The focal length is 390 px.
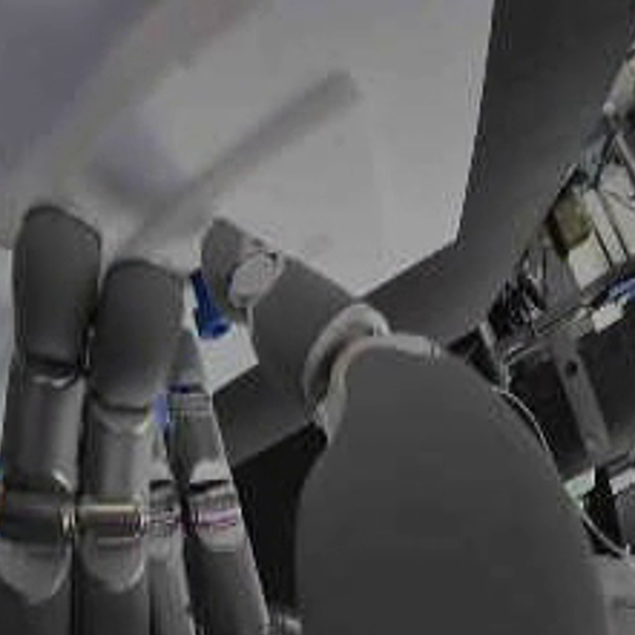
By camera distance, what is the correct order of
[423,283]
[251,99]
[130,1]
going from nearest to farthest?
[130,1]
[251,99]
[423,283]

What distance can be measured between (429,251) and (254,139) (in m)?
0.173

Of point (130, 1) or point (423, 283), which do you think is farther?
point (423, 283)

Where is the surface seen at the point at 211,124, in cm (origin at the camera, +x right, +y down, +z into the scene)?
(-2.8, -4.3, 10.1)

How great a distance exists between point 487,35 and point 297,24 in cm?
7.0

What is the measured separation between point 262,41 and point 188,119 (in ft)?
0.082

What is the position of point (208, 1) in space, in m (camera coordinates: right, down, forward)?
(-0.022, -0.057, 0.076)

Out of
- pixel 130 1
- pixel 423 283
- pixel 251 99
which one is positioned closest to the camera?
pixel 130 1

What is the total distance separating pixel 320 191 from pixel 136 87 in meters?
0.079

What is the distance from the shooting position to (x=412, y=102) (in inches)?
5.17

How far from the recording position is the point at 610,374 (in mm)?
962

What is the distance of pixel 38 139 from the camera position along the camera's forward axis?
0.075 metres

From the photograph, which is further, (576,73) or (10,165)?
(576,73)

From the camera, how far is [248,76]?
0.095m

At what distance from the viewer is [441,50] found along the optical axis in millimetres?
116

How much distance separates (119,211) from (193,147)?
0.028m

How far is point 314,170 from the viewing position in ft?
0.448

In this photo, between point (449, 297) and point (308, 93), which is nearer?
point (308, 93)

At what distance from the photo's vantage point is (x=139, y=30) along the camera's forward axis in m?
0.071

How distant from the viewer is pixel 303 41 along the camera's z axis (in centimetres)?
9.5

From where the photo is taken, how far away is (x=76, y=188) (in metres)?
0.091

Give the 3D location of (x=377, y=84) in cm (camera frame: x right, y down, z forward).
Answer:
(2.0, -6.0, 11.8)
